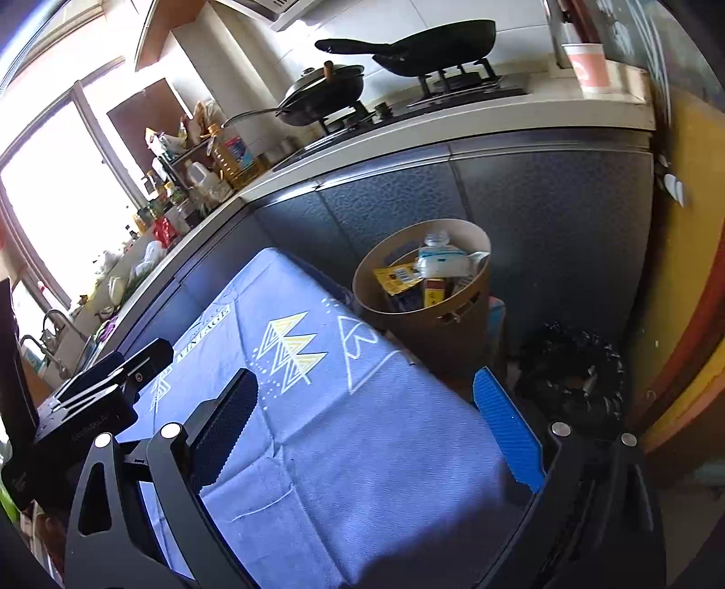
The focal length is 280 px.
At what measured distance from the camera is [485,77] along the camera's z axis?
0.476m

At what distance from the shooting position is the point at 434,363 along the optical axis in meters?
0.399

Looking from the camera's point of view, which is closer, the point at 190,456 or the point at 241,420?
the point at 190,456

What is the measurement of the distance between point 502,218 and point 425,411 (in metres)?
0.404

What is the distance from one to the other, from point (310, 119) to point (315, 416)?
783 millimetres

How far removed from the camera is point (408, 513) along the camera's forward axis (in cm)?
15.9

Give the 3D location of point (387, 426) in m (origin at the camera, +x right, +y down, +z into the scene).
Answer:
(0.019, 0.110, 0.219)

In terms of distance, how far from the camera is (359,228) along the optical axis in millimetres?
714

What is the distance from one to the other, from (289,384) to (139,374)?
197mm

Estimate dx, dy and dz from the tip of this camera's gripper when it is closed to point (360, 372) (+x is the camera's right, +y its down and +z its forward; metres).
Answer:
(-0.005, 0.037, 0.135)

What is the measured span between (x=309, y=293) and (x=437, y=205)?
31.9 centimetres

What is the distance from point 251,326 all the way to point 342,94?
26.66 inches

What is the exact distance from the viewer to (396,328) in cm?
35.4

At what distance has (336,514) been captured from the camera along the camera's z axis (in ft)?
0.592

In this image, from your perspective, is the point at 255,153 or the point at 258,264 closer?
the point at 258,264

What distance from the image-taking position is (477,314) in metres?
0.368

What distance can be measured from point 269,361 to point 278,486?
16.5cm

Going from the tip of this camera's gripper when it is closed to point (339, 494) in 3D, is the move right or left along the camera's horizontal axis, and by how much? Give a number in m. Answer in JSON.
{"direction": "left", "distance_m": 0.022}

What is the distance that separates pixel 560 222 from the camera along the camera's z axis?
39.0 cm

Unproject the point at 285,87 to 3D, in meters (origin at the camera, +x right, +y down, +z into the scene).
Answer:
(-0.367, -0.971, 0.990)

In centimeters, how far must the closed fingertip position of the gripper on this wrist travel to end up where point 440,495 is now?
12.4

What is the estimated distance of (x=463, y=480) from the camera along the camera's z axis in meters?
0.160

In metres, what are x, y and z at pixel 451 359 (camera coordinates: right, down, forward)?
(0.131, 0.094, 0.400)

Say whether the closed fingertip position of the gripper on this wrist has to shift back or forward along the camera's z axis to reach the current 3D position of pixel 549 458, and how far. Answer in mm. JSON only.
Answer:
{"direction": "back", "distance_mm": 68}

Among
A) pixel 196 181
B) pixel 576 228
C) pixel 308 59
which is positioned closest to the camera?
pixel 576 228

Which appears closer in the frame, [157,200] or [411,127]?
[411,127]

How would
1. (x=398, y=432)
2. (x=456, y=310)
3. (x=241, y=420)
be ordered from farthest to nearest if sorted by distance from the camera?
(x=456, y=310) → (x=398, y=432) → (x=241, y=420)
